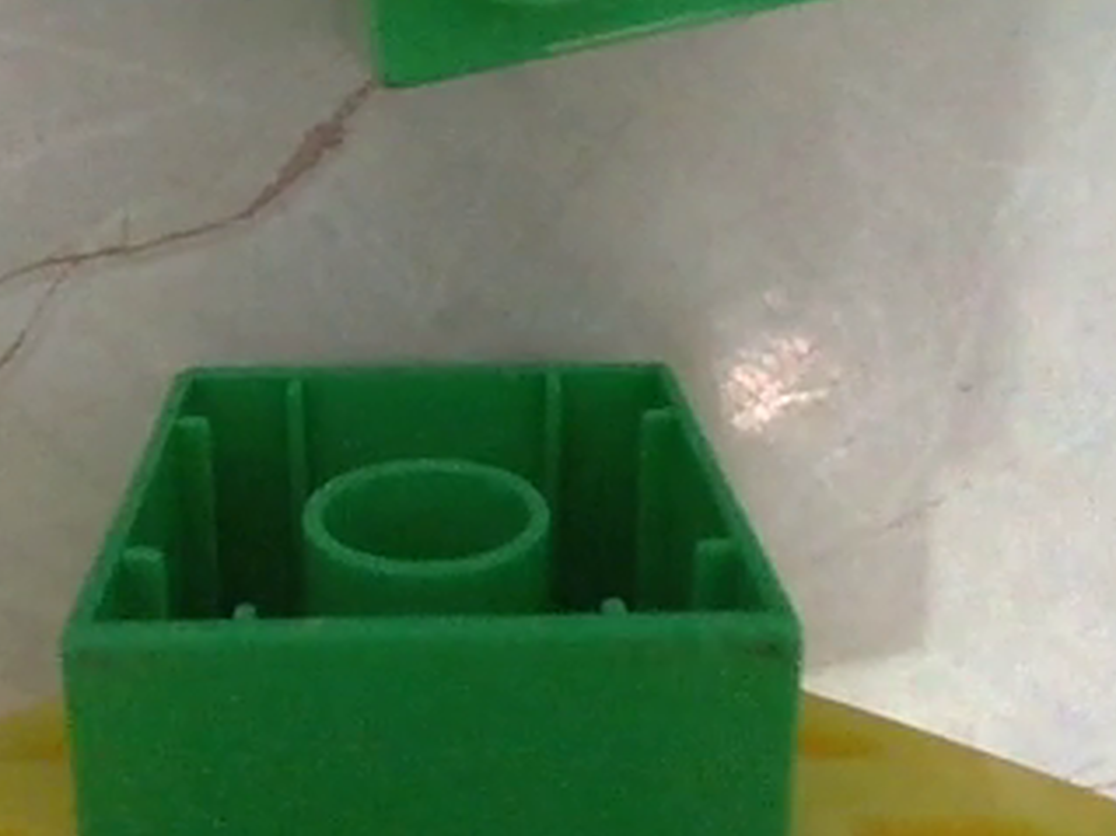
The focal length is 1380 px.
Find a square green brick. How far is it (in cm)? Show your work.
Position in the image: (428, 655)
Opposite edges: (71, 717), (792, 717)
Span in pixels = 792 − 71 = 721 px
True span ≈ 3.2 cm
Depth = focal length × true span / span in pixels = 1380 × 3.2 / 721 = 6.1 cm
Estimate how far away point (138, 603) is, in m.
0.069
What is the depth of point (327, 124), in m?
0.084
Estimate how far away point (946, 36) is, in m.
0.089
